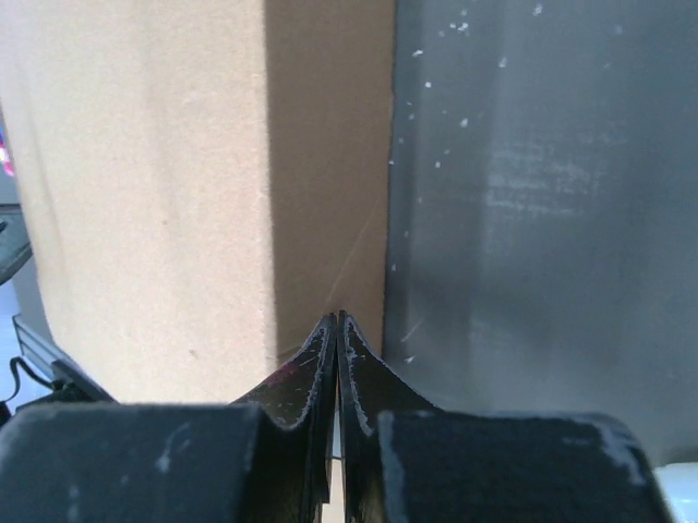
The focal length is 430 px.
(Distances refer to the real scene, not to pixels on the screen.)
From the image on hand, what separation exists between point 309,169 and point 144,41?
0.074m

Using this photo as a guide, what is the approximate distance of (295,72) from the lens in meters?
0.121

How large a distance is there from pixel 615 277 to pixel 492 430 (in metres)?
0.114

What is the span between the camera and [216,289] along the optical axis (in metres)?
0.152

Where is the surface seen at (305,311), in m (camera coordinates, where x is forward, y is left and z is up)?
(0.145, 0.015, -0.015)

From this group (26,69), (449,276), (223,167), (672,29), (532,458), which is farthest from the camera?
(26,69)

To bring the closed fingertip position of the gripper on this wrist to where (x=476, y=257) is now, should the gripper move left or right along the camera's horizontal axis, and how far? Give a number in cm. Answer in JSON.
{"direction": "right", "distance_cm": 4.9}

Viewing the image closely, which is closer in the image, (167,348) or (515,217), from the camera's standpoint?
(515,217)

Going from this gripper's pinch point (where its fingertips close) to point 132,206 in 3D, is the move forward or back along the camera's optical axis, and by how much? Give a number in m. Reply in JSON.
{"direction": "forward", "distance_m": 0.030}

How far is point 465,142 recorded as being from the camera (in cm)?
14.4

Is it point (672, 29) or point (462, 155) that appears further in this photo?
point (462, 155)

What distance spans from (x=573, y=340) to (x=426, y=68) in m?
0.103

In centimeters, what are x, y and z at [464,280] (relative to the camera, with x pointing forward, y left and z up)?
(15.6, -4.2, -0.6)

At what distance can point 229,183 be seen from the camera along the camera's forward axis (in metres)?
0.133

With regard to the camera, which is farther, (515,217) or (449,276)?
(449,276)

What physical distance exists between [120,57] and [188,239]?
0.072 m

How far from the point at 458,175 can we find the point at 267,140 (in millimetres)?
67

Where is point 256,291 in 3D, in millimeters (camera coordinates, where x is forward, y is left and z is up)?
(136, 29, -8)

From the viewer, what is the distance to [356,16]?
134 mm

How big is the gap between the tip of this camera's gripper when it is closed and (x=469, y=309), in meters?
0.049

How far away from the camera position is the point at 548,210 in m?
0.132

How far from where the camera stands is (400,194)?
0.540ft

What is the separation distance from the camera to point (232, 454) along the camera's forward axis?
3.1cm

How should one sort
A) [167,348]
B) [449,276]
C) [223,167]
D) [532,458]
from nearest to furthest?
[532,458] → [223,167] → [449,276] → [167,348]

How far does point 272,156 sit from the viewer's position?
123 mm

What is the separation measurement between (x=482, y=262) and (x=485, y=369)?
42mm

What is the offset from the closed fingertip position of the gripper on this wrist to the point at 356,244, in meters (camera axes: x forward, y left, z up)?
(0.009, -0.006, 0.028)
